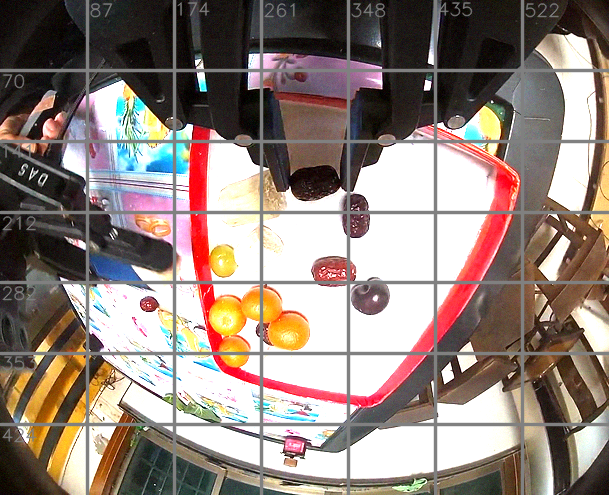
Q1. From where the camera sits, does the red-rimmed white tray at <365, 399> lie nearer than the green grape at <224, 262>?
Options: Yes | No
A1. No

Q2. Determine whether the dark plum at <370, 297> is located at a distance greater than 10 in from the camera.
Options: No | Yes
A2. No

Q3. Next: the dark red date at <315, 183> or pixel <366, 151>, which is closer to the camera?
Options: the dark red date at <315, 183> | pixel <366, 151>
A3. pixel <366, 151>

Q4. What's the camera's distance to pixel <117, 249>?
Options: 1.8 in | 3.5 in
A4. 3.5 in

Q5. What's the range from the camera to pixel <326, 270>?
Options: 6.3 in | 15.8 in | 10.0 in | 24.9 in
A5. 6.3 in

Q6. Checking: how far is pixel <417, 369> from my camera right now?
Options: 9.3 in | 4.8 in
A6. 9.3 in

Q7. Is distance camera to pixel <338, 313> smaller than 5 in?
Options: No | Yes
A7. No

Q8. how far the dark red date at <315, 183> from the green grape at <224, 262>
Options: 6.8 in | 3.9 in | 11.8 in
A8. 3.9 in

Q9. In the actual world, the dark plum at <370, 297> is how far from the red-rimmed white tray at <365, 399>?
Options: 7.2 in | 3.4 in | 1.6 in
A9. 7.2 in

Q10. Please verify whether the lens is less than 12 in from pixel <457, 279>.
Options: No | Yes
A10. Yes

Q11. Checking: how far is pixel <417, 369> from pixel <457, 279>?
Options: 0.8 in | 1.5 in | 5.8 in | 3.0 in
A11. 5.8 in

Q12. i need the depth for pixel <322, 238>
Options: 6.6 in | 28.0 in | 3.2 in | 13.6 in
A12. 6.6 in

